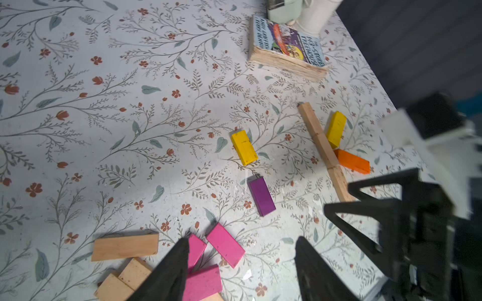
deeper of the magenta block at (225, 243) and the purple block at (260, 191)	the purple block
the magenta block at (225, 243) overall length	60 millimeters
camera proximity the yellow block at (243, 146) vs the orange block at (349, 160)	the yellow block
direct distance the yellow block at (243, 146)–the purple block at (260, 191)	82 millimeters
